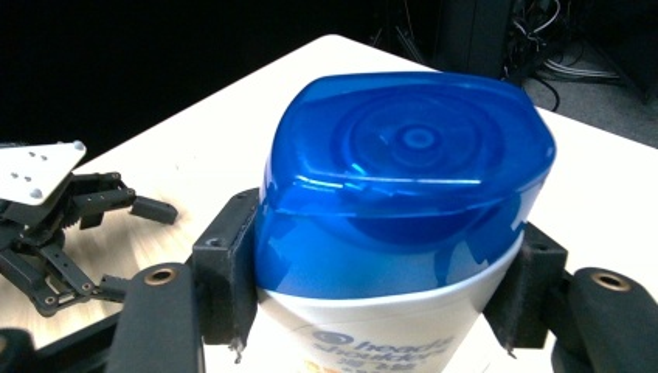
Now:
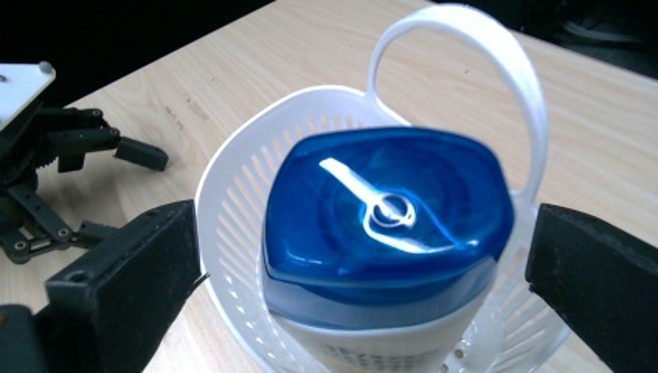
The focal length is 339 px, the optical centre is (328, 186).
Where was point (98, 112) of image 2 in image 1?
[117, 175]
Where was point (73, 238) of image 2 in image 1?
[94, 291]
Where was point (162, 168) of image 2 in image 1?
[171, 222]
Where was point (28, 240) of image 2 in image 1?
[56, 294]
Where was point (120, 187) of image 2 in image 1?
[133, 240]
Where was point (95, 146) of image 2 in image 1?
[113, 205]
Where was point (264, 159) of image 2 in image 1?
hidden
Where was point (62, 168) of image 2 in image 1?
[83, 225]
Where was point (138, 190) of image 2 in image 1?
[150, 242]
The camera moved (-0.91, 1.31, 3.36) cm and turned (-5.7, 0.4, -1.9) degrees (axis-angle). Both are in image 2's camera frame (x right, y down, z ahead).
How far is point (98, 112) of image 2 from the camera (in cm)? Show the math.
Same point in image 1: (117, 175)
Lens distortion: small
Without the rotation = (117, 175) rotated by (5.7, -0.4, 1.9) degrees = (113, 134)
Parallax in y = 134 - 112 = 22 px
Pixels from centre = 134 - 186 = -52 px
Depth = (focal length * move down - pixels from centre * move ahead) / parallax = (339 * 1.31 - (-52) * 3.36) / 22 = (444.09 - (-174.72)) / 22 = 618.81 / 22 = 28.1 cm
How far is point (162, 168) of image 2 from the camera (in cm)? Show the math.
Same point in image 1: (171, 222)
Lens distortion: small
Without the rotation = (171, 222) rotated by (5.7, -0.4, 1.9) degrees = (168, 183)
Parallax in y = 183 - 168 = 15 px
Pixels from centre = 183 - 186 = -3 px
Depth = (focal length * move down - pixels from centre * move ahead) / parallax = (339 * 1.31 - (-3) * 3.36) / 15 = (444.09 - (-10.08)) / 15 = 454.17 / 15 = 30.3 cm
